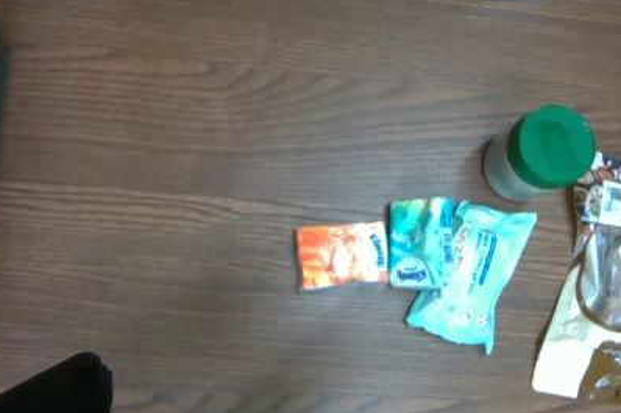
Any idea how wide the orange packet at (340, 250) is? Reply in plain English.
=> My estimate is 4.7 centimeters.
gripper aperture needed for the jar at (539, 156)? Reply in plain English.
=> Approximately 6.1 centimeters.
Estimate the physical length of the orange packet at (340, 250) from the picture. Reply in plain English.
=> Probably 7.0 centimeters.
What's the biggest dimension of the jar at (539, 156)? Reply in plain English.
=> Roughly 9.6 centimeters.
